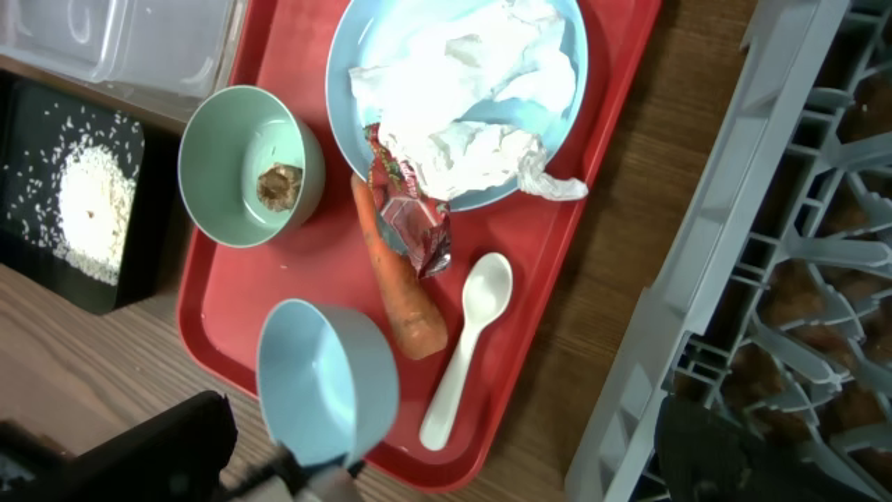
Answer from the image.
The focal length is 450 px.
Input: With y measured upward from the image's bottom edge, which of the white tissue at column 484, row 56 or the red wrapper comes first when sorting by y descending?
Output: The white tissue
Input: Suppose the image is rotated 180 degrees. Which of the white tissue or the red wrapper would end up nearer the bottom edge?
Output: The white tissue
